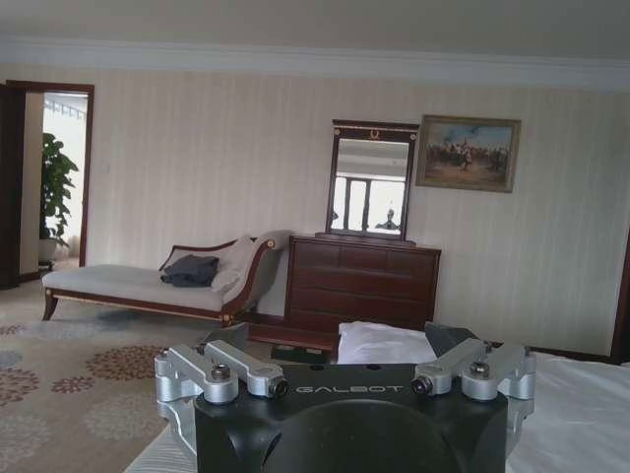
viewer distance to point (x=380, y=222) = 11ft.
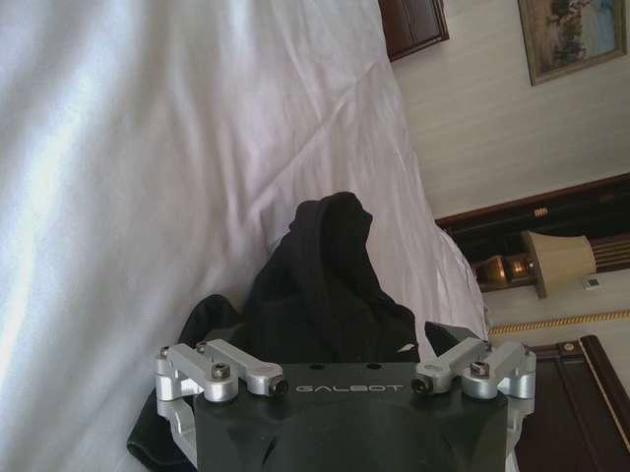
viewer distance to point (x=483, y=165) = 11ft.
